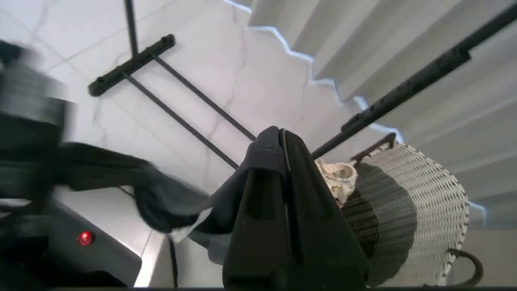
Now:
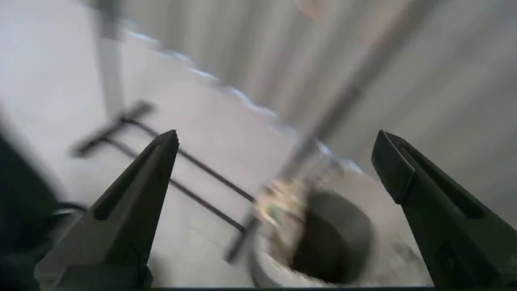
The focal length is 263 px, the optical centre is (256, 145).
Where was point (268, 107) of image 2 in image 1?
[307, 53]
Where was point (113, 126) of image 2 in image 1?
[134, 63]
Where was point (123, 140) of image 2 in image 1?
[143, 78]
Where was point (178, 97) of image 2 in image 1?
[205, 31]
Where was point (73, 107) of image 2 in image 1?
[88, 35]
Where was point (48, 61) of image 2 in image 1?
out of view
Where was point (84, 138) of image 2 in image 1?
[100, 73]
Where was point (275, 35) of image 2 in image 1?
out of view
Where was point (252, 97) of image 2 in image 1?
[289, 38]
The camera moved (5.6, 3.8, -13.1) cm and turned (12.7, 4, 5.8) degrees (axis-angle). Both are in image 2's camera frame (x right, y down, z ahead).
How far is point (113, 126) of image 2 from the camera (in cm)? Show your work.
Match in image 1: (134, 63)
Lens distortion: small
With the camera's turn undone = (134, 63) rotated by (-12.7, -4, -5.8) degrees = (111, 135)
Disparity in y = 135 - 126 = 9 px, too small to triangulate
Depth ≈ 112.5 cm
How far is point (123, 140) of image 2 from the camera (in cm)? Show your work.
Match in image 1: (143, 78)
Lens distortion: small
With the camera's turn undone = (143, 78) rotated by (-12.7, -4, -5.8) degrees = (121, 149)
Disparity in y = 149 - 140 = 9 px, too small to triangulate
Depth ≈ 113.2 cm
